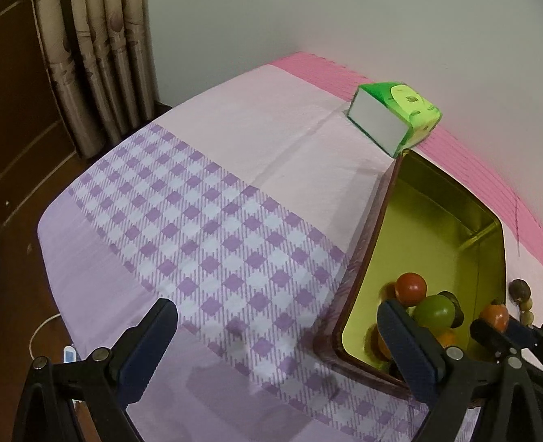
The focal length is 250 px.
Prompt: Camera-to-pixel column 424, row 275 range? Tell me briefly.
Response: It's roughly 22.3 cm from the lens.

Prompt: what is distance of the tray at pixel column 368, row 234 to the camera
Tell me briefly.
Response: 19.6 cm.

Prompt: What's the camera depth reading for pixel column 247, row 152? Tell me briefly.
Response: It's roughly 27.2 cm from the lens.

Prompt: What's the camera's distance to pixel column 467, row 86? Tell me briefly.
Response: That's 31.1 cm.

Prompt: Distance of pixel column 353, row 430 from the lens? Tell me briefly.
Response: Estimated at 14.2 cm.

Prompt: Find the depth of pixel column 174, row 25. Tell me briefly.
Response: The depth is 61.0 cm.

